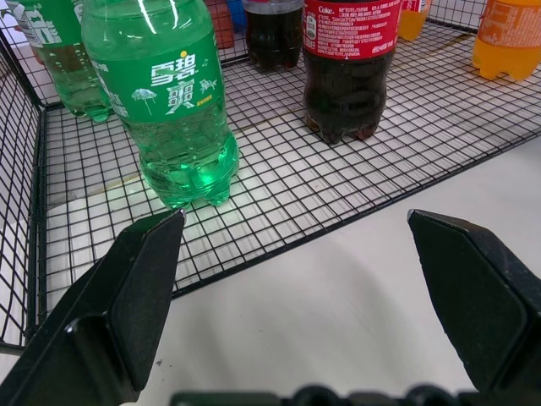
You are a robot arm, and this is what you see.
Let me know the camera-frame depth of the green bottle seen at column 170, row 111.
158 millimeters

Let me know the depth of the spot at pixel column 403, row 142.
252 millimeters

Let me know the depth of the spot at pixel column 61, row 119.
316 millimeters

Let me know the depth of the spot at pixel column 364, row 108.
230 millimeters

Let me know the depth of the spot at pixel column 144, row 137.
166 millimeters

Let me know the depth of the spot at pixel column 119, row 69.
141 millimeters

